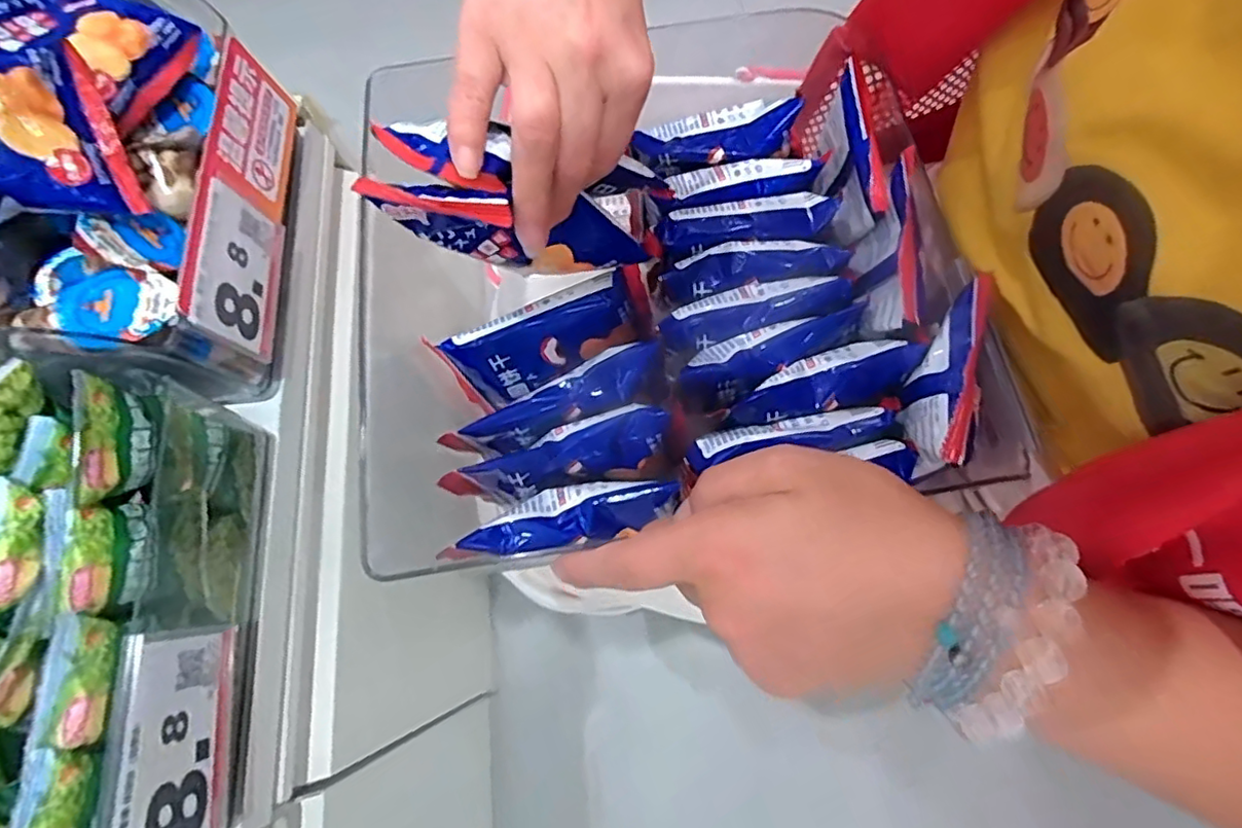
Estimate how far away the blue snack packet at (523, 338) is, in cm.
33.1
